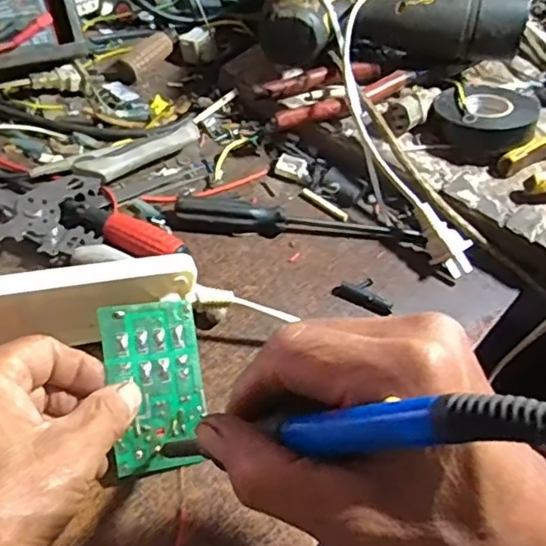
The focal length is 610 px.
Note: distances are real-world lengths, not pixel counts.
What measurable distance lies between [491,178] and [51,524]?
0.366m

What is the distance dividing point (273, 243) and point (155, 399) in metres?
0.152

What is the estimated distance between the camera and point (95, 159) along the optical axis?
1.410 ft

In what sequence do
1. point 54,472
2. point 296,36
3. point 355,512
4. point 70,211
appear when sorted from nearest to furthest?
point 355,512 → point 54,472 → point 70,211 → point 296,36

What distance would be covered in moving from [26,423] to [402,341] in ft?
0.522

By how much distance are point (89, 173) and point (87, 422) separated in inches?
8.27

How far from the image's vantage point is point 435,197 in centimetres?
43.1

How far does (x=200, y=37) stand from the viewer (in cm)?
54.0

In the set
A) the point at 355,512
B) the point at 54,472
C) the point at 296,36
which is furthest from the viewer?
the point at 296,36

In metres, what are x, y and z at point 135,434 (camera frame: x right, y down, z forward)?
(-0.071, 0.082, 0.306)

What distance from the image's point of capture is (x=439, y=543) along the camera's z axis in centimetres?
19.1

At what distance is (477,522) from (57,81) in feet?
1.434

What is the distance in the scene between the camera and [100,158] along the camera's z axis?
1.406 feet

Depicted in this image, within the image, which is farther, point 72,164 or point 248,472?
point 72,164

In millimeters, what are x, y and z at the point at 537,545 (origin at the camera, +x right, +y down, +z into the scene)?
(84, 87, 199)

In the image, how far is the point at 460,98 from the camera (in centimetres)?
47.0

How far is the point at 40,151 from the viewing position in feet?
1.473

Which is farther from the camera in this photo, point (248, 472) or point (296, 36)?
point (296, 36)

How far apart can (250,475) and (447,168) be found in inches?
12.60

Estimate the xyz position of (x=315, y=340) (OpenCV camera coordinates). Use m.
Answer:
(0.013, 0.022, 0.199)

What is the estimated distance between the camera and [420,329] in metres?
0.207

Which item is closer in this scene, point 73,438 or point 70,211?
point 73,438

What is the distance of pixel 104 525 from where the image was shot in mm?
288
